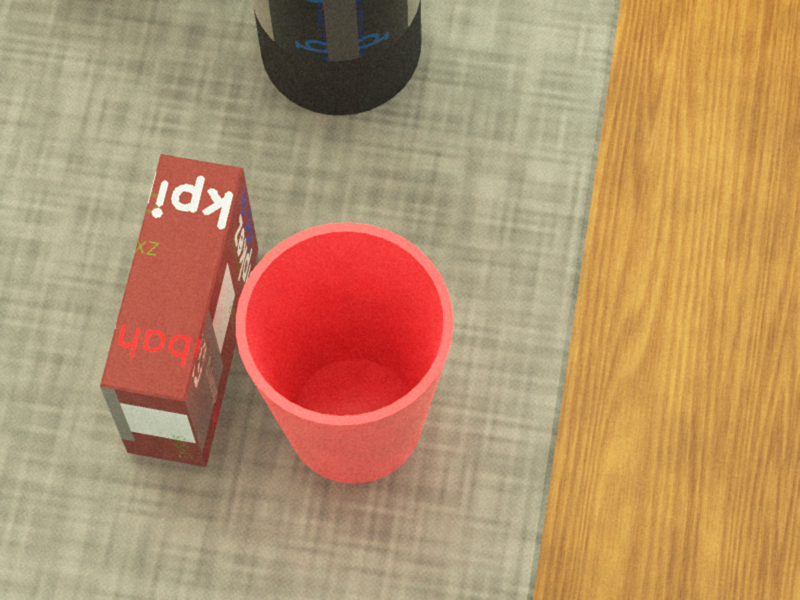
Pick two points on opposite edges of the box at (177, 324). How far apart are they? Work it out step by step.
Actual size ≈ 10.5 cm
Endpoints: (146, 455), (216, 163)
Size in pixels = √((216 - 146)² + (455 - 163)²) = 300 px
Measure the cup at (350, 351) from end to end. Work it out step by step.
Actual size ≈ 6.6 cm
Endpoints: (237, 314), (437, 380)
Size in pixels = √((437 - 237)² + (380 - 314)²) = 211 px
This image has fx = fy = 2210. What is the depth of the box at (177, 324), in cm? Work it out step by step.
Distance = focal length × actual size / size in pixels = 2210 × 10.5 / 300 = 77.3 cm
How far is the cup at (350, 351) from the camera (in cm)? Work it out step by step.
Distance = focal length × actual size / size in pixels = 2210 × 6.6 / 211 = 69.1 cm
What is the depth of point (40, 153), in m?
0.808
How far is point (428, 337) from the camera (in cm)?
71.5
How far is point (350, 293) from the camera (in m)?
0.730
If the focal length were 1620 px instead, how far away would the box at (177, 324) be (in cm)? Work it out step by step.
Distance = focal length × actual size / size in pixels = 1620 × 10.5 / 300 = 56.7 cm
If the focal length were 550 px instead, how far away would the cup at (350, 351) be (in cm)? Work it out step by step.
Distance = focal length × actual size / size in pixels = 550 × 6.6 / 211 = 17.2 cm
